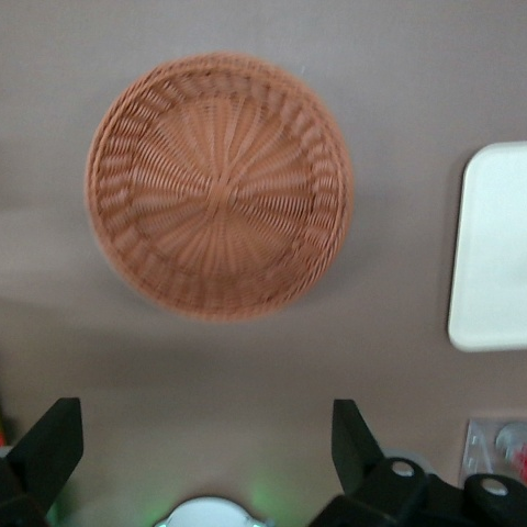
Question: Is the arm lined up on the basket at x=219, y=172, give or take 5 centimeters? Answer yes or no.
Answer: no

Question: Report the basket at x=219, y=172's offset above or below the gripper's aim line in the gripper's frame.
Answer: 10.7 centimeters up

